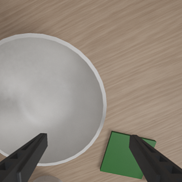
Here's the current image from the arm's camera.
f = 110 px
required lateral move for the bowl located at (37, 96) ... left
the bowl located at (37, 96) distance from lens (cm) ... 13.3
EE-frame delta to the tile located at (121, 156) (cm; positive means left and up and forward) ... [-4.4, -4.7, 3.6]
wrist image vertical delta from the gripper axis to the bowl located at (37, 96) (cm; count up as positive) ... 3.5
